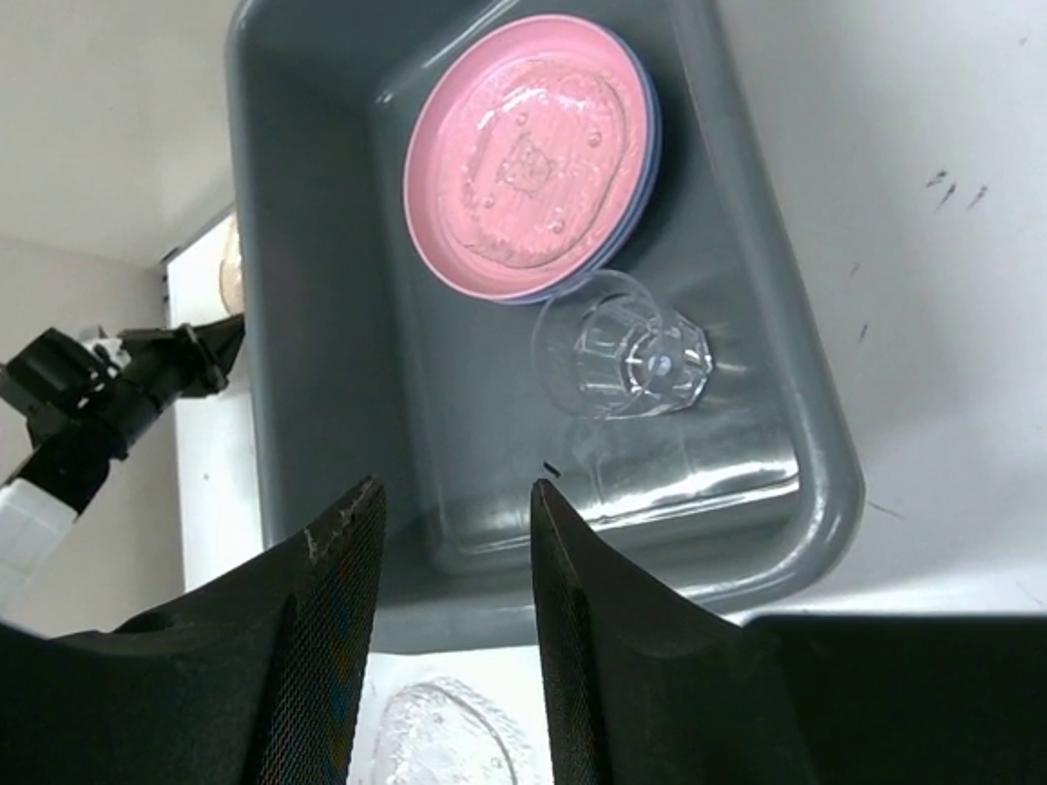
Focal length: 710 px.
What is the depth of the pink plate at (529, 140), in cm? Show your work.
Real size ≈ 19.6 cm
Edge pixels: (460, 289), (593, 23)
Size in the image = √((593 - 460)² + (289 - 23)²) = 297 px
Distance = focal length × real size / size in the image = 710 × 19.6 / 297 = 46.9 cm
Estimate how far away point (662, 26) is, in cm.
47.5
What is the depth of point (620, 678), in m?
0.054
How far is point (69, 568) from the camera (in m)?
0.798
